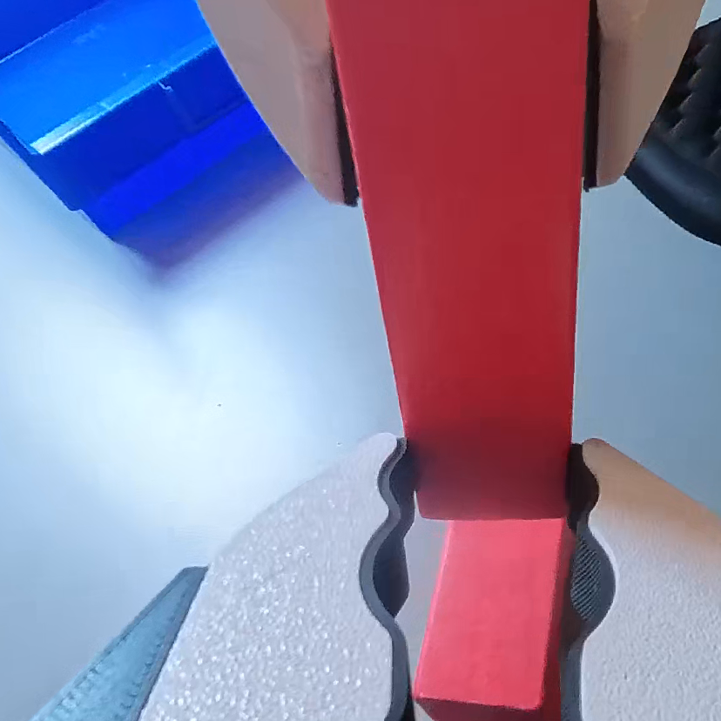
Query: Judge whether point (712, 478) lies more than 370 mm away from the camera.
Options: Yes | No
Result: No
Query: Where along the depth axis is point (541, 51), counting from the camera?
Options: 129 mm | 85 mm | 56 mm | 197 mm
Result: 85 mm
Query: Where along the depth axis is point (642, 475), counting from the camera?
Options: 50 mm | 106 mm | 227 mm
Result: 106 mm
Query: what depth is point (14, 555) at
Options: 477 mm | 256 mm
Result: 256 mm
Query: What's the range from the camera to point (432, 264)?
Options: 55 mm | 30 mm | 190 mm | 103 mm
Result: 103 mm
